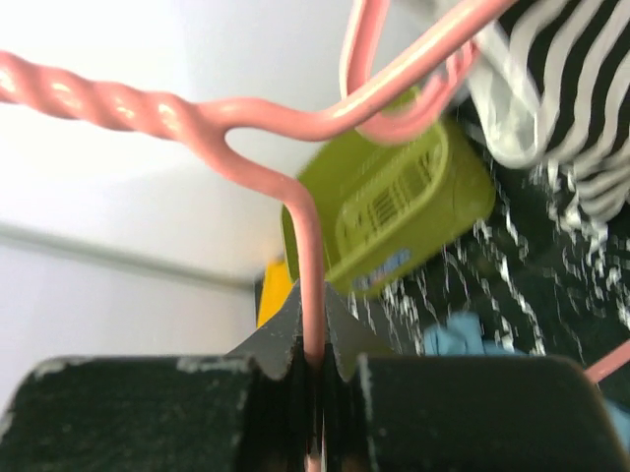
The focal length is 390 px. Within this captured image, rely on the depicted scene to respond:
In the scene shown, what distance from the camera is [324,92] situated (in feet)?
2.251

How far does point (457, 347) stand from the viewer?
557 mm

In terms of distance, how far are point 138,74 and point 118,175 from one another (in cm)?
24.2

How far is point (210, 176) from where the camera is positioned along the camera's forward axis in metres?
0.810

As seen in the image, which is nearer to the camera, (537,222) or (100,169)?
(537,222)

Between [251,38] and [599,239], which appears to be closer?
[599,239]

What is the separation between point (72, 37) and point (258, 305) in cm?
79.8

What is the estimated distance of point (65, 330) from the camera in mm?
834

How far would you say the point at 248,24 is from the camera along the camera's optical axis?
22.44 inches

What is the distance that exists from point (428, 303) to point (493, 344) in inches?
5.25

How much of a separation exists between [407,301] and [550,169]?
1.036ft

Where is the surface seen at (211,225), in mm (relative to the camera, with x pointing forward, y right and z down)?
(945, -264, -36)

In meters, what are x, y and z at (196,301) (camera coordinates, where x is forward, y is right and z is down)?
(1.075, -0.342, 0.171)

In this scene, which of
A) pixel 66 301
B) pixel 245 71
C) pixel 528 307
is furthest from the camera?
pixel 66 301

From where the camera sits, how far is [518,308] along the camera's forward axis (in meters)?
0.544

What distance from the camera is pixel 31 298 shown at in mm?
823

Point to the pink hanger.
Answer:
(303, 237)

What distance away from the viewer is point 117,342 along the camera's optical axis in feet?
2.915
